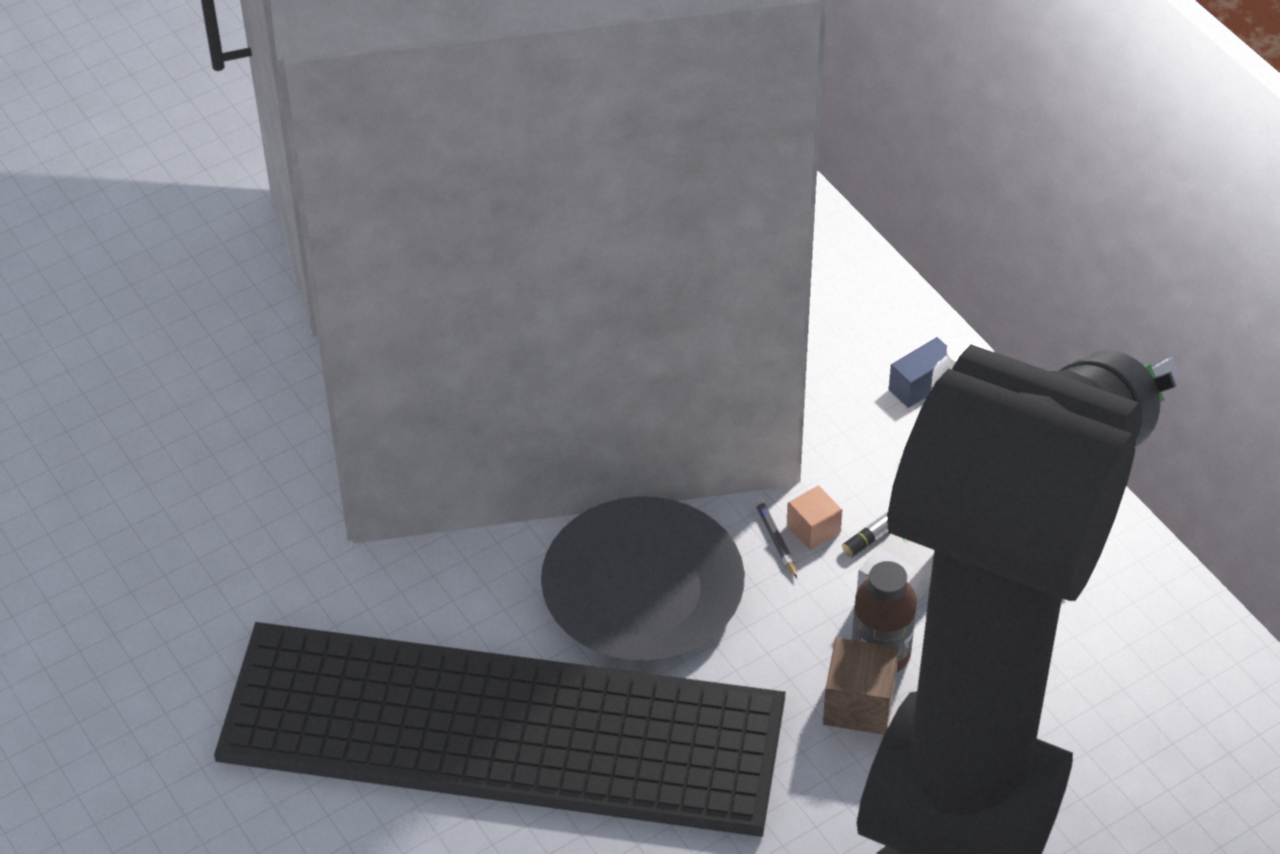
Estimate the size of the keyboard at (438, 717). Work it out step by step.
Physical span ≈ 43.3 cm
Opposite edges: (234, 690), (774, 764)
Span in pixels = √((774 - 234)² + (764 - 690)²) = 545 px
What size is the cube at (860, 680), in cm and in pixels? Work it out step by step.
Physical span ≈ 7.0 cm
Opposite edges: (853, 729), (867, 642)
Span in pixels = √((867 - 853)² + (729 - 642)²) = 88 px
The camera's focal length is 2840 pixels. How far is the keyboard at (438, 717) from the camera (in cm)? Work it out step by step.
Distance from the camera = focal length · physical span / span in pixels = 2840 · 43.3 / 545 = 225.6 cm
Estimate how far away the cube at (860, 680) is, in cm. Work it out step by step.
Distance from the camera = focal length · physical span / span in pixels = 2840 · 7.0 / 88 = 225.9 cm
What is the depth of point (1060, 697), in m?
2.26
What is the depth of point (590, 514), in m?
2.36
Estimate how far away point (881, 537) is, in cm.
236.7
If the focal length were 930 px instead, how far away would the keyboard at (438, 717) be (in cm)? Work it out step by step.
Distance from the camera = focal length · physical span / span in pixels = 930 · 43.3 / 545 = 73.9 cm
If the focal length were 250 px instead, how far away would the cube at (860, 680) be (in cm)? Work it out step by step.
Distance from the camera = focal length · physical span / span in pixels = 250 · 7.0 / 88 = 19.9 cm
